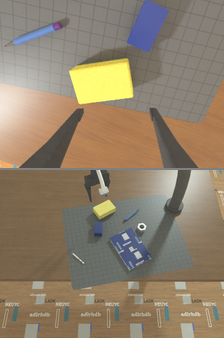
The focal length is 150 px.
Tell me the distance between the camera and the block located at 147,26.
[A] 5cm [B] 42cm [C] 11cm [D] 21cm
[D] 21cm
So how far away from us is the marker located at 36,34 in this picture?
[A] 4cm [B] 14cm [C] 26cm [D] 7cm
[C] 26cm
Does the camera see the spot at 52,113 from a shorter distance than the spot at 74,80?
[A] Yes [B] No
[B] No
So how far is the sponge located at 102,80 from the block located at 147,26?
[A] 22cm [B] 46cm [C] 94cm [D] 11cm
[D] 11cm
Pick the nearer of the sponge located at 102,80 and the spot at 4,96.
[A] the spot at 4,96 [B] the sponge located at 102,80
[B] the sponge located at 102,80
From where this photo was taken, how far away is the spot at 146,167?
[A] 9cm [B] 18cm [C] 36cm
[C] 36cm
